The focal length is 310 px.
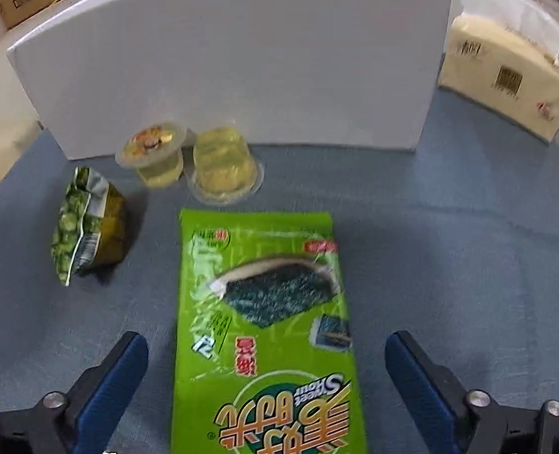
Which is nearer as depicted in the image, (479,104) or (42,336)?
(42,336)

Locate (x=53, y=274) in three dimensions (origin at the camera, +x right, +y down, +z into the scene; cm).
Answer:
(-14.5, 2.8, 15.7)

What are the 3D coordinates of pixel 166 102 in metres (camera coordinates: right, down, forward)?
(-0.071, -0.082, 0.179)

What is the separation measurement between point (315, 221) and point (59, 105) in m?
0.201

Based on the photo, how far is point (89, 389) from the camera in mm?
66

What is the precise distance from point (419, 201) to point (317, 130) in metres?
0.079

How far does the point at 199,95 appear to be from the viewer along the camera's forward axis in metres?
0.175

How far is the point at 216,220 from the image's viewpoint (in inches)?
5.87

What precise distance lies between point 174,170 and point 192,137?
32mm

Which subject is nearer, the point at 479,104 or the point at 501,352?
the point at 501,352

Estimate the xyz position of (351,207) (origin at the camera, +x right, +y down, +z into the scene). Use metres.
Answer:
(0.041, -0.011, 0.173)

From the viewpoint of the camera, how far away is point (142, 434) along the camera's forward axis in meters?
0.106

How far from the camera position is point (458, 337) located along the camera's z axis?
125mm

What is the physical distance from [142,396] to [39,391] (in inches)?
2.81

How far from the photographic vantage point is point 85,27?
0.414 ft

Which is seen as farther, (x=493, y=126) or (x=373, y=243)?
(x=493, y=126)

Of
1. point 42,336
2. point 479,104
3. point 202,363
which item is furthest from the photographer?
point 479,104

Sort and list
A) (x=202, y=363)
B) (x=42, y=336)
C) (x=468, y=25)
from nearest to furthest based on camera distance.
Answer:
(x=202, y=363) → (x=42, y=336) → (x=468, y=25)

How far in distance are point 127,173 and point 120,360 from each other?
0.514 feet

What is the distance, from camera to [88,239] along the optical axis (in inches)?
5.29

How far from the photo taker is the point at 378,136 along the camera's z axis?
19.3cm

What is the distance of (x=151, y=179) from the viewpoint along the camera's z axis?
7.19 inches
